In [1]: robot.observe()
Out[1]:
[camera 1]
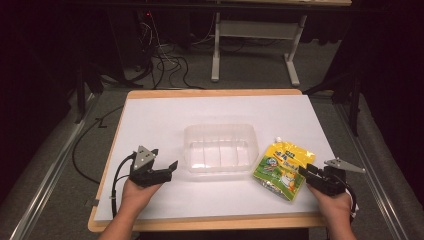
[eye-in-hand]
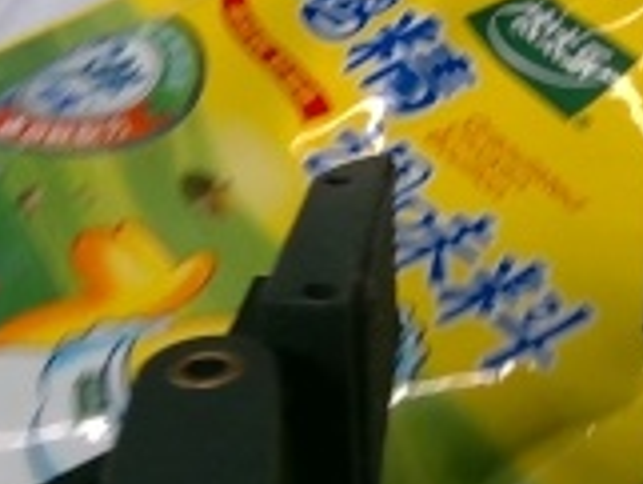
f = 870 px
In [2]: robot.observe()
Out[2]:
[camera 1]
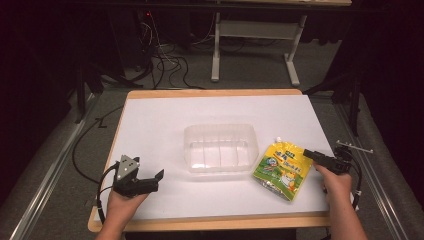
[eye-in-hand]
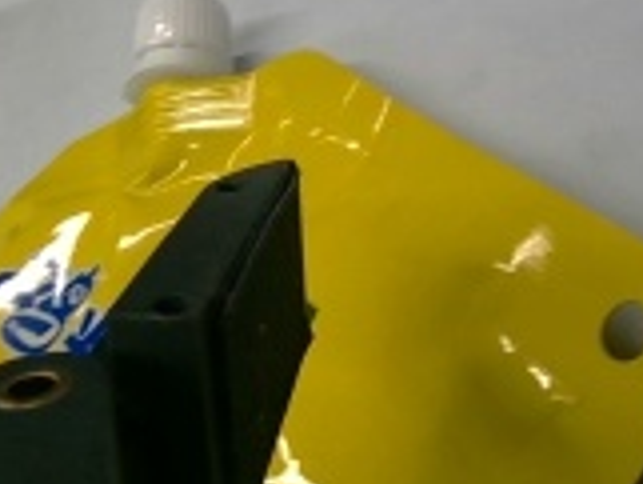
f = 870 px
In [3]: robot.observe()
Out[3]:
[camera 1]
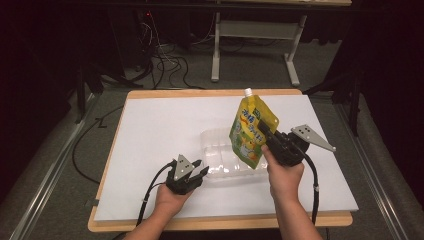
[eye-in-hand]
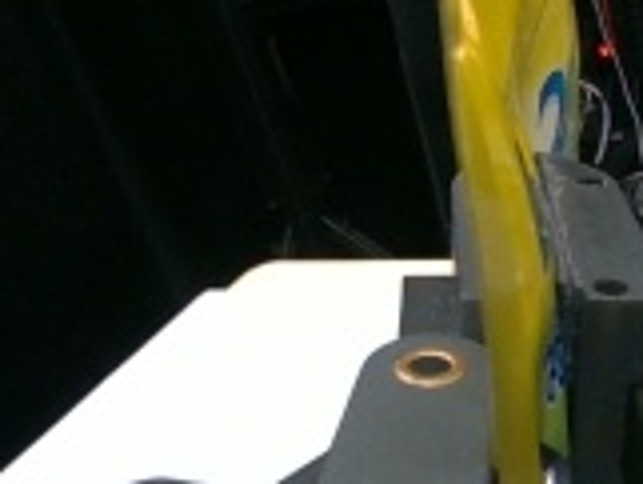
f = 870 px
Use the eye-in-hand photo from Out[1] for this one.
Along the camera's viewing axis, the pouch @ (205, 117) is 163 mm out.
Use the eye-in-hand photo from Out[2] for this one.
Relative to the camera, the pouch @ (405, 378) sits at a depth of 124 mm.
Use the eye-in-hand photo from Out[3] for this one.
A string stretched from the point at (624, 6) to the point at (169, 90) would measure 1035 mm.
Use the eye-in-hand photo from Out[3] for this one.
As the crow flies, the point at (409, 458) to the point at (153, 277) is 1513 mm.
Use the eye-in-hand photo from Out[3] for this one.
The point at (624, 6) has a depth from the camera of 1875 mm.
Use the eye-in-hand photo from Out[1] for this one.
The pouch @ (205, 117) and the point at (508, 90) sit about 56 mm from each other.
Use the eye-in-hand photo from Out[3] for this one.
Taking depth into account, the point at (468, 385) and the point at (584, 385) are 14 mm apart.
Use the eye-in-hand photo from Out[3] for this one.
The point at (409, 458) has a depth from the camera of 63 mm.
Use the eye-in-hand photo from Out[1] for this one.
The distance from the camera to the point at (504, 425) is 126 mm.
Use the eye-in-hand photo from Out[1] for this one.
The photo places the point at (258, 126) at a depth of 160 mm.
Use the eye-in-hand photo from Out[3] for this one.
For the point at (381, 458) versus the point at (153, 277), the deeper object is the point at (153, 277).
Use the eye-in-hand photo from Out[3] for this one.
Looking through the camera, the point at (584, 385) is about 78 mm away.
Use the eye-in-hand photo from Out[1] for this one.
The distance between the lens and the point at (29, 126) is 168 mm.
